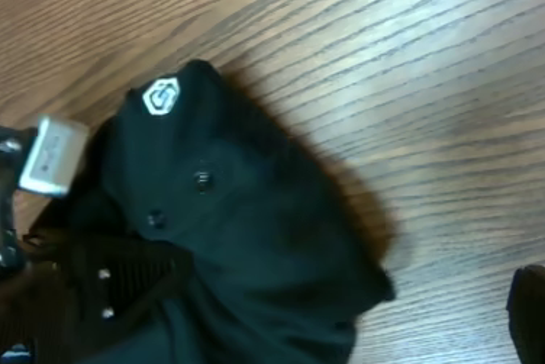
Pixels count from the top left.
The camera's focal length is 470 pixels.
If the gripper moves 2.5 inches in the direction it points, is it still short of the black cloth at (200, 182), or not? Format: JSON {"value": true}
The black cloth at (200, 182), relative to the gripper: left side or right side? Format: JSON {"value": "left"}
